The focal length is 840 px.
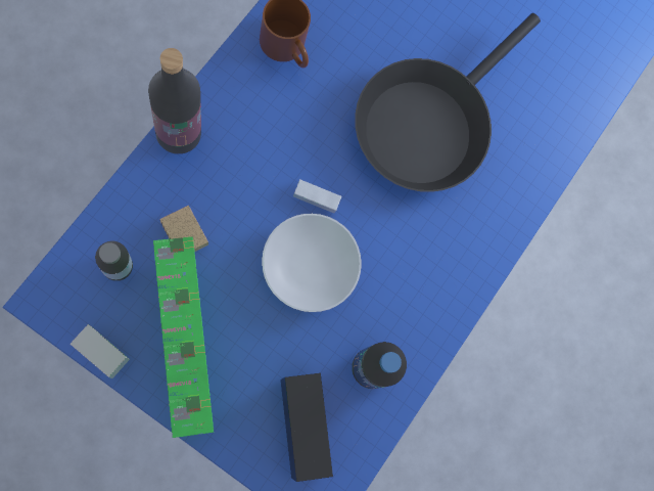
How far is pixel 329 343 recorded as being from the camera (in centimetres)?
138.3

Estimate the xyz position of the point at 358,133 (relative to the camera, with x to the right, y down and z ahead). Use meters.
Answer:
(0.052, -0.189, 1.415)

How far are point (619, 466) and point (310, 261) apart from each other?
4.500 ft

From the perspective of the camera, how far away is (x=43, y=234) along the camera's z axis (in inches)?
87.62

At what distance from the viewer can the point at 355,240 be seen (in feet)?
4.556

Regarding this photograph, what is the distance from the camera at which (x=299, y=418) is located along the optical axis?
50.07 inches

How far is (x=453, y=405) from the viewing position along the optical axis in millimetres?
2288

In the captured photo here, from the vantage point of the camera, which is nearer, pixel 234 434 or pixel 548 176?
pixel 234 434

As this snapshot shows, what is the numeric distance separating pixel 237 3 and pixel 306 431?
60.62 inches

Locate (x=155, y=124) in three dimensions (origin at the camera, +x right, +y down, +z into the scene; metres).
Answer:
(-0.268, -0.190, 1.315)

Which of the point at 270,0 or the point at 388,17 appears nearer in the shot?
the point at 270,0

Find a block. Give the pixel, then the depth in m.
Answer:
(317, 196), 1.408 m

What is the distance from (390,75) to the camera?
1463 mm

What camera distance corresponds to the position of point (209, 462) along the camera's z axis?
216.9 cm

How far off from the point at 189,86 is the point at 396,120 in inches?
16.41

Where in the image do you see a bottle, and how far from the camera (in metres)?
(113,261), 1.250 metres

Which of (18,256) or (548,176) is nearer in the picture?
(548,176)

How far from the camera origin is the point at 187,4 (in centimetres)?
241.2

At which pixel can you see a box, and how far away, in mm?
(99, 351), 1279 mm

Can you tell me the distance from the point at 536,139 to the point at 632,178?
1124mm

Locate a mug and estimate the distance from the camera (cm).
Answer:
(285, 25), 148.0 cm
